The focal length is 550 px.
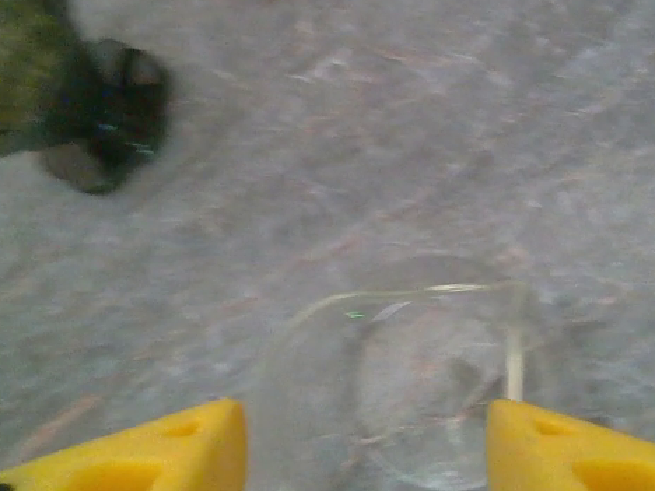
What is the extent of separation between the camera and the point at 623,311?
0.22 meters

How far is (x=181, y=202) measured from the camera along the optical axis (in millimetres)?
314

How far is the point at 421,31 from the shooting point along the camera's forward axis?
274mm

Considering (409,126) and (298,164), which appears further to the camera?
(298,164)

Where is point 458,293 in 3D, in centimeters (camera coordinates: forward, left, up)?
(24.9, -6.0, -2.2)

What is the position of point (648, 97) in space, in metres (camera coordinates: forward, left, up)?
(0.229, -0.142, 0.066)

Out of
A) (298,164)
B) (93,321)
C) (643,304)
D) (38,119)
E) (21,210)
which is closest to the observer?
(643,304)

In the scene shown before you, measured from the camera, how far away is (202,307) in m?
0.30

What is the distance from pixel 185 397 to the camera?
0.966 feet

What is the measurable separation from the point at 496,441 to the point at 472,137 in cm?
19.3

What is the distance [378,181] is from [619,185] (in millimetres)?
110

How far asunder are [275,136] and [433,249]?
10.8 centimetres

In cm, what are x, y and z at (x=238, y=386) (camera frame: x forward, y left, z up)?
(28.4, 4.4, -7.1)

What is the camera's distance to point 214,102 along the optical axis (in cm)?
31.6

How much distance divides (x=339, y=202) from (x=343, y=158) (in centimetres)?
2.3

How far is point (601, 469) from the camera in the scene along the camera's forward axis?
0.228 ft

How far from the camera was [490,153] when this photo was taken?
0.828 feet

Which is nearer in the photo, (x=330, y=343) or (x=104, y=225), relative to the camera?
(x=330, y=343)

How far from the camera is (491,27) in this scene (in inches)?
10.26

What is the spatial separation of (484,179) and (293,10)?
0.15 metres

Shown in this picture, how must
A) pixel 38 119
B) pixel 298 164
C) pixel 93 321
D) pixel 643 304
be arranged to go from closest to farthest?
pixel 643 304
pixel 38 119
pixel 298 164
pixel 93 321

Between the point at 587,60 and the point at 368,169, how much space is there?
4.52 inches
